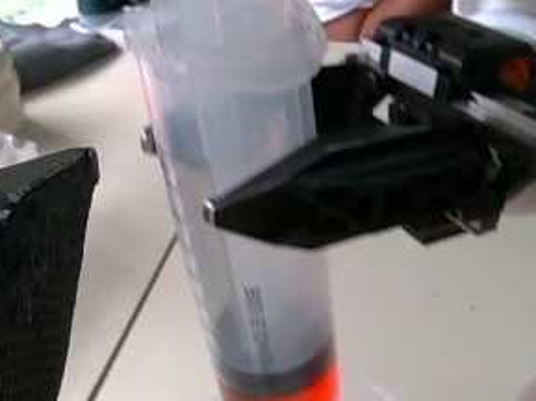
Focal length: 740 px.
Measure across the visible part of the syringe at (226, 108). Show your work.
Actual size ≈ 4.0 cm
Edge pixels: (152, 128), (308, 87)
Apparent size = √((308 - 152)² + (128 - 87)²) = 161 px
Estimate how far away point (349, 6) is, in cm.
90.2
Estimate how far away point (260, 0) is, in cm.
16.8
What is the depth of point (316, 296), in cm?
20.4
